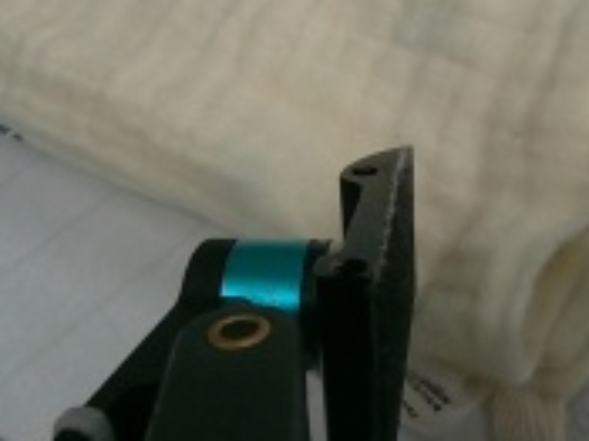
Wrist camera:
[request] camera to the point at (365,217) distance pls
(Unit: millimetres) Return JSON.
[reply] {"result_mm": 80}
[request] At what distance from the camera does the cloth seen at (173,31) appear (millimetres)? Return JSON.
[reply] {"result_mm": 129}
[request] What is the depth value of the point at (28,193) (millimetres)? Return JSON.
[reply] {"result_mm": 159}
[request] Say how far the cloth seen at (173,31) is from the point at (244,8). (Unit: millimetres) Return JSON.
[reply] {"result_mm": 12}
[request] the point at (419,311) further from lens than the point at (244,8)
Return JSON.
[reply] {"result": false}
